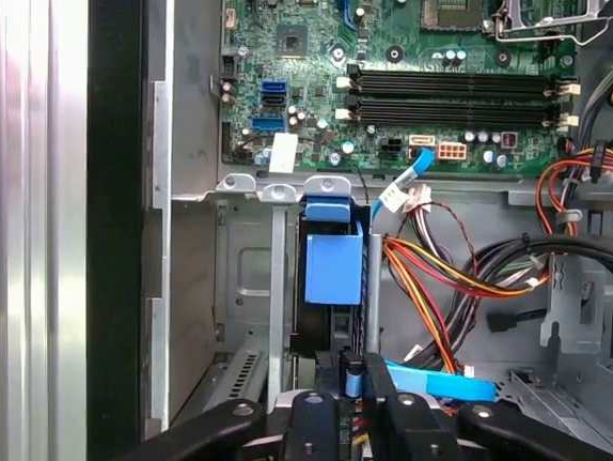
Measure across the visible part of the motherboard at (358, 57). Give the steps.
Physical size ≈ 24.5 cm
Opposite edges: (223, 55), (575, 62)
Apparent size = sqrt((575 - 223)^2 + (62 - 55)^2) = 352 px
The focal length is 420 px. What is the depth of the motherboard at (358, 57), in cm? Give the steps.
Distance from the camera = focal length * physical size / apparent size = 420 * 24.5 / 352 = 29.2 cm
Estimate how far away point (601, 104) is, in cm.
28.3
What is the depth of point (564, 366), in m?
0.30
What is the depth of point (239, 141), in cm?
29.9
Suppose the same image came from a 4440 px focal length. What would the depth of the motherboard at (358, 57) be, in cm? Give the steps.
Distance from the camera = focal length * physical size / apparent size = 4440 * 24.5 / 352 = 309.0 cm
